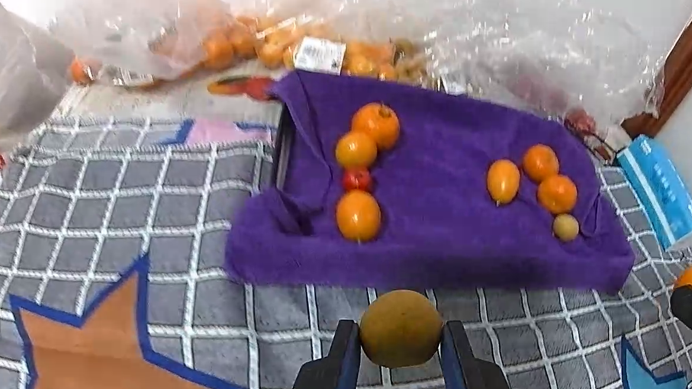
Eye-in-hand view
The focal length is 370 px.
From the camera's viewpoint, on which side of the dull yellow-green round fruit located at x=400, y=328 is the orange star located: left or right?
left
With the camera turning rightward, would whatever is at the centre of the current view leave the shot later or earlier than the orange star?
later
